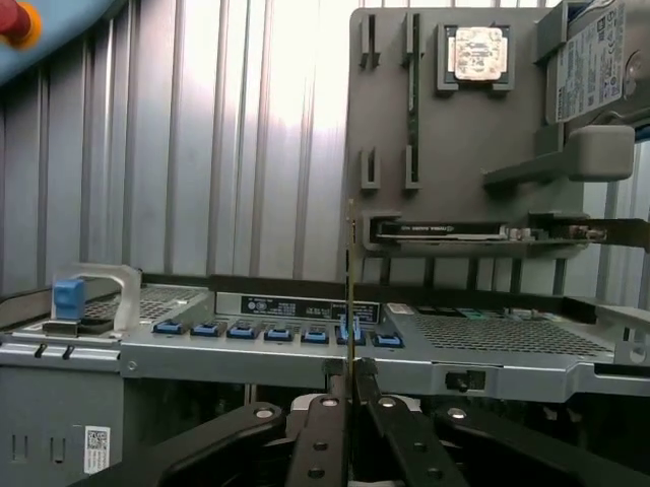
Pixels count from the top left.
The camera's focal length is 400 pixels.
Q1. From this vantage point, how far off is the spot at (444, 120) (cm)? Use a full sentence.
A1. In this image, the depth of the spot at (444, 120) is roughly 34.7 cm.

Q2. Report the depth value at the spot at (405, 54). [cm] Use a full sentence.
A2. Measured from the camera, the spot at (405, 54) is 32.8 cm away.

Q3. What is the distance between the camera and the spot at (78, 55) (cm)? Use a full sentence.
A3. The estimated depth of the spot at (78, 55) from the camera is 35.2 cm.

